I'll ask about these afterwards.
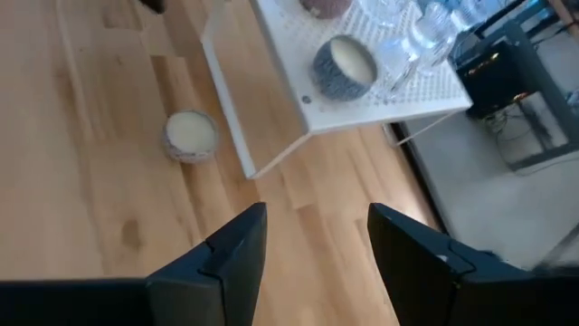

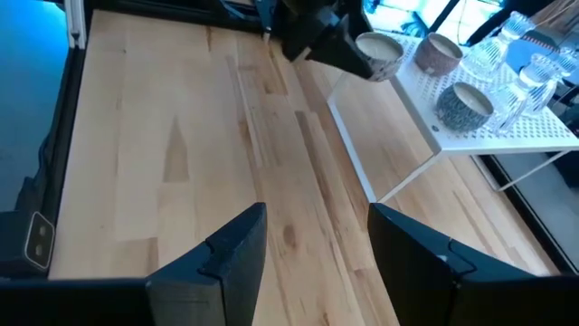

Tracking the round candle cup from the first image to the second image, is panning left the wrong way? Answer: yes
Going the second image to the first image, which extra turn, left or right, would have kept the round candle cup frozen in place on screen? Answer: left
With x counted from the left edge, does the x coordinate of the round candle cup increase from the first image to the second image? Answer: yes
